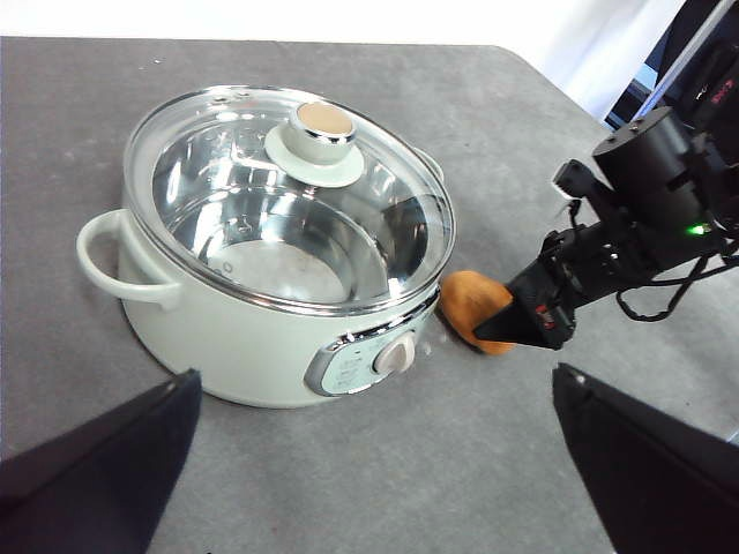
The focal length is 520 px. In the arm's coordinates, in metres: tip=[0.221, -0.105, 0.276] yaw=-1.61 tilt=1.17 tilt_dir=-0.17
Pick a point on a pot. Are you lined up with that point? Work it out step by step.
Pot: at (271, 247)
Where the gripper would land if lowered vertically: below the picture
Gap right in the picture ≈ -0.035 m
Gap up in the picture ≈ 0.300 m
Picture right, in the arm's axes = (cos(yaw), sin(yaw)) = (cos(-1.61), sin(-1.61)) = (-0.039, -0.999)
Picture up, in the arm's axes = (-sin(yaw), cos(yaw)) = (0.999, -0.039)
Move = gap right × picture right + gap up × picture up = -0.035 × (-0.039, -0.999) + 0.300 × (0.999, -0.039) = (0.301, 0.023) m
Goal = tip + move = (0.221, -0.105) + (0.301, 0.023) = (0.522, -0.082) m
Distance to move = √(0.301² + 0.023²) = 0.302 m
Lined up (within 0.02 m)? 0.302 ≥ 0.02, so no
